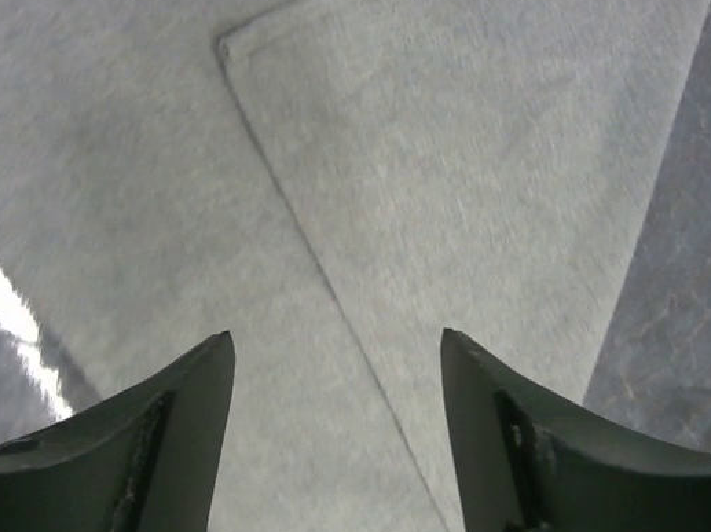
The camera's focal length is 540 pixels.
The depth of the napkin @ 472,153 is 11 in.
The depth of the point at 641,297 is 14 in.
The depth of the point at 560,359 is 13 in.
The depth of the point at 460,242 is 11 in.
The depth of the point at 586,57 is 12 in.
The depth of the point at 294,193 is 10 in.
